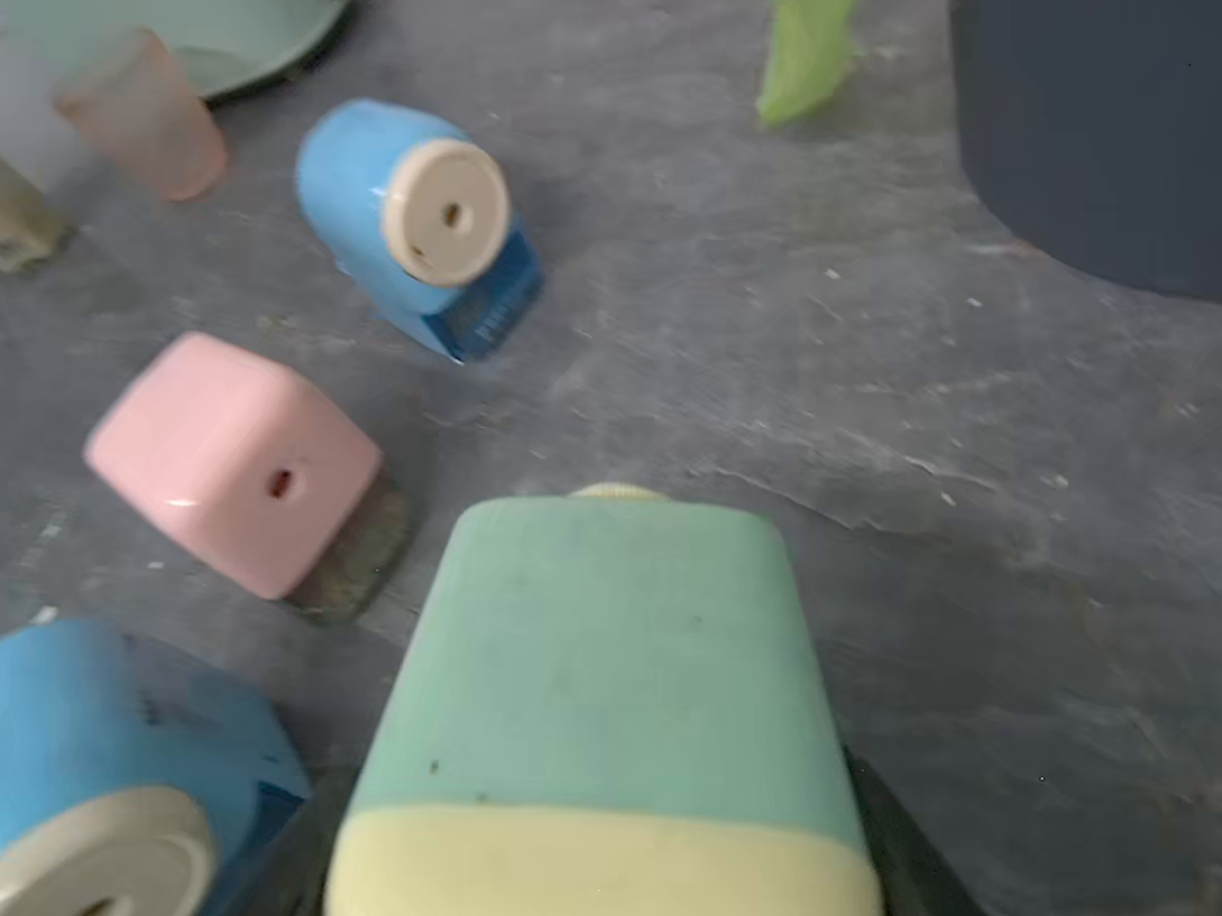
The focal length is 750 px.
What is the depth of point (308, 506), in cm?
22.5
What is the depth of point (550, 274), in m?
0.321
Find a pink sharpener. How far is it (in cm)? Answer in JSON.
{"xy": [226, 445], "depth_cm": 20.8}
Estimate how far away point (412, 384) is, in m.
0.313
